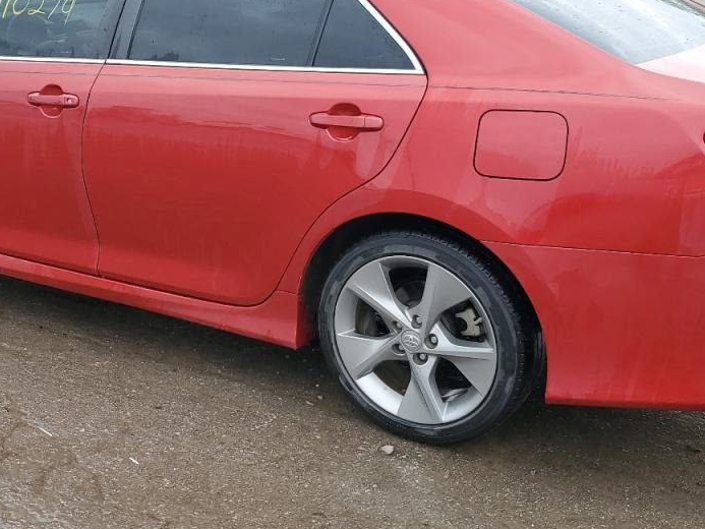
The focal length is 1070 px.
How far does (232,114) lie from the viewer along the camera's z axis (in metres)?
3.48

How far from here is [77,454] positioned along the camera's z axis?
11.1 feet

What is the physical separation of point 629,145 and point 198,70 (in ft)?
4.85

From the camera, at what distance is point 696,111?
288 cm

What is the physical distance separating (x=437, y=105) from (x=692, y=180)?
2.45 feet

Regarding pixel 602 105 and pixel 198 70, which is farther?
pixel 198 70

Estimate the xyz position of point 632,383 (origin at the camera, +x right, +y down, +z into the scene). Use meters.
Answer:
(0.79, 0.33, 3.09)

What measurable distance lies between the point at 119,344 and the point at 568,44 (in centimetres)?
211

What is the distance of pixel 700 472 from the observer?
11.2ft

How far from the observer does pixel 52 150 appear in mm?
3873

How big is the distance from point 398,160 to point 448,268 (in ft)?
1.16

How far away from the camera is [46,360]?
4.02 meters

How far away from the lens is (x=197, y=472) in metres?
3.31

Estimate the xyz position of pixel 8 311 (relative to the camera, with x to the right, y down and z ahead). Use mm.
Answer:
(-1447, 199, 4470)

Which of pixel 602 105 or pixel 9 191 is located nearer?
pixel 602 105

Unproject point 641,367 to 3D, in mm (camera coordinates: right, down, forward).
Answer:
(809, 288, 3067)

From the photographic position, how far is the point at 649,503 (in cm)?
323

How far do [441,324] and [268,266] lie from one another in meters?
0.62

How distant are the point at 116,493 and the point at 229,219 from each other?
0.96 m

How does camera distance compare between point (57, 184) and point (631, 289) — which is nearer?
point (631, 289)

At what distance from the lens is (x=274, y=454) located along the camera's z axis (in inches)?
135
